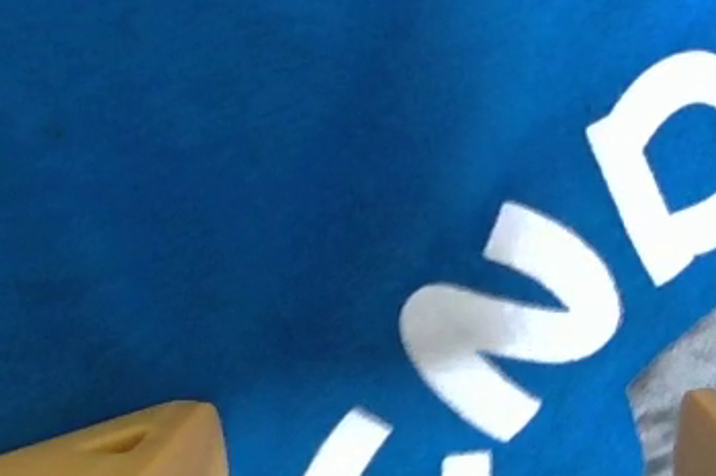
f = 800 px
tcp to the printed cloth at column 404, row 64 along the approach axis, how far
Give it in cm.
2.4
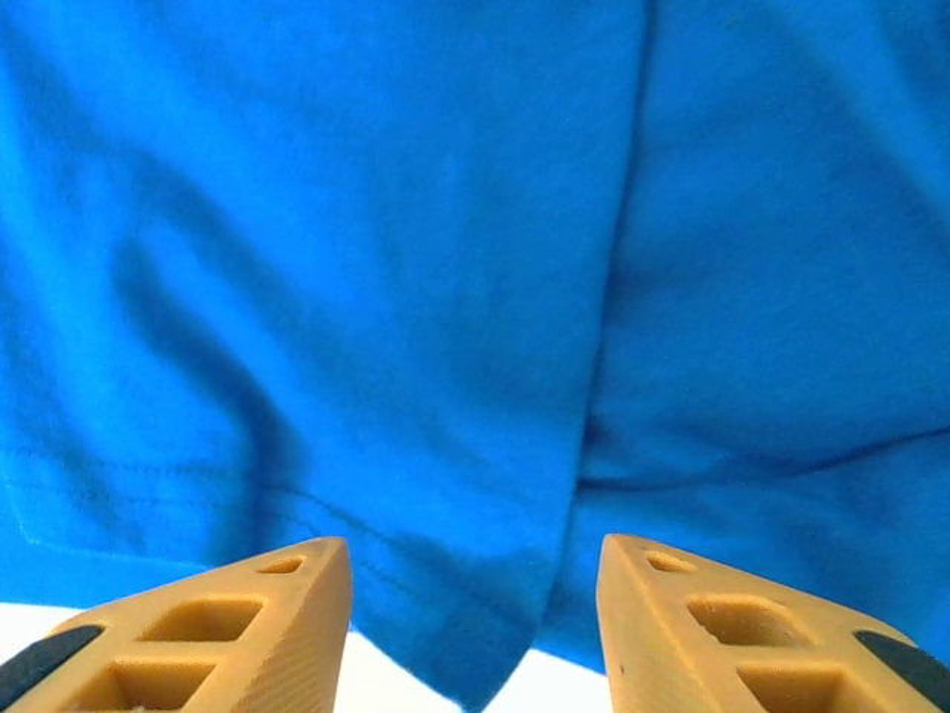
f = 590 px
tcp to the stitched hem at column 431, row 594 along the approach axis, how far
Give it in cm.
2.4
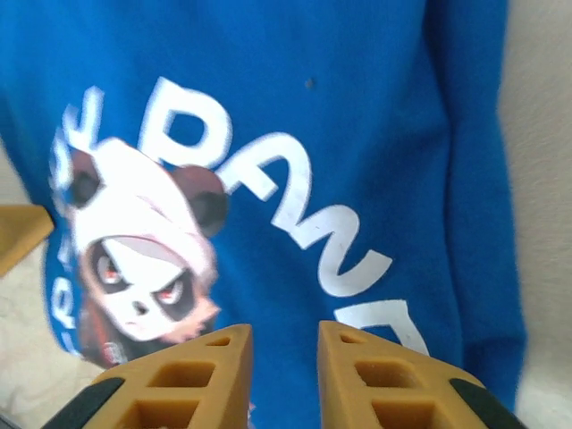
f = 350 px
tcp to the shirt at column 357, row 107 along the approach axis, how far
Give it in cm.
3.3
